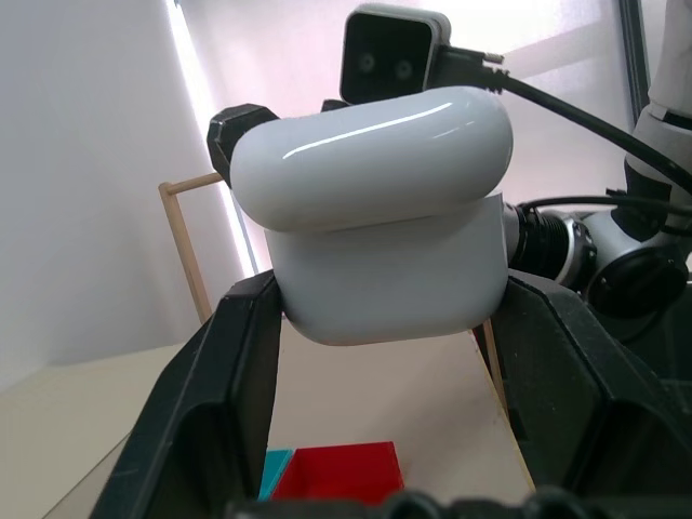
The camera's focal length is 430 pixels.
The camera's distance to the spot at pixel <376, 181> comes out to 7.3 cm.
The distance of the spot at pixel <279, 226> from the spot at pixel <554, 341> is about 5.1 cm.
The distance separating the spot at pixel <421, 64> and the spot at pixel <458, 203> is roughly 13.1 cm.
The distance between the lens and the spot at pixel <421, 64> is 18.4 cm.
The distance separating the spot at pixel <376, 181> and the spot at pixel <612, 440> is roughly 5.3 cm.
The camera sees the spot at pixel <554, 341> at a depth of 6.9 cm.
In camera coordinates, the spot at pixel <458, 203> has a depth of 7.8 cm.
